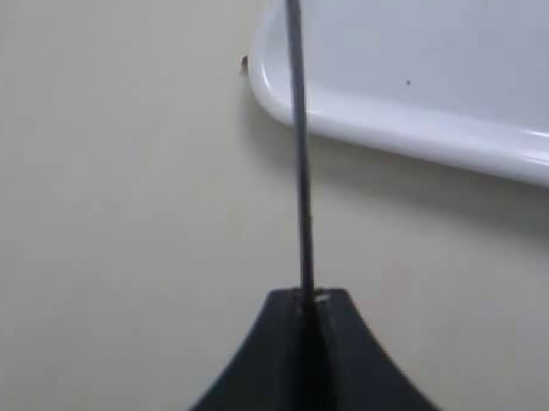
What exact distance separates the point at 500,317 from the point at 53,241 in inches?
6.95

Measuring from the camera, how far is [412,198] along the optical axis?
19.1 centimetres

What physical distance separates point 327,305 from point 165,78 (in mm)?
168

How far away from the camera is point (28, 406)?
0.236 meters

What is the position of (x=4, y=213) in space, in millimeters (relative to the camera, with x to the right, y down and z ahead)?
(-118, 3, 269)

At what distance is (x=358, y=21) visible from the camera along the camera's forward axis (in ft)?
0.703

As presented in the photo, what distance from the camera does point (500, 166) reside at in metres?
0.174

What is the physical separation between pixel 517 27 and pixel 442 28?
2.4 cm

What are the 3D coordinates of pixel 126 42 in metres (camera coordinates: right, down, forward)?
(-0.066, -0.072, 0.265)

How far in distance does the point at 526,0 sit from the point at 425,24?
0.108 feet

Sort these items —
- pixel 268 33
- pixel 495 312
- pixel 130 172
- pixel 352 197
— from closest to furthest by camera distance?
pixel 495 312, pixel 352 197, pixel 268 33, pixel 130 172

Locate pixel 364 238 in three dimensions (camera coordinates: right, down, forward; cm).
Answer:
(3.0, 1.1, 19.4)

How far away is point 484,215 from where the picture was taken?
180mm

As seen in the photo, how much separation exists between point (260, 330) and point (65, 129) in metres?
0.198

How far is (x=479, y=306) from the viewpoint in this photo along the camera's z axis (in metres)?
0.174

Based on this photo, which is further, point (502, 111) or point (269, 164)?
point (269, 164)

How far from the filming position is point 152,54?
0.840 feet

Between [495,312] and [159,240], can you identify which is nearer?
[495,312]

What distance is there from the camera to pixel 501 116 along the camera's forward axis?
18.4 cm

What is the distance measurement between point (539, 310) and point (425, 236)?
3.9 cm

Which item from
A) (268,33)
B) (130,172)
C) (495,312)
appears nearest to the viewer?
(495,312)

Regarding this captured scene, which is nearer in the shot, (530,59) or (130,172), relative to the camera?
(530,59)

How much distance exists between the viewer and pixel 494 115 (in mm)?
185
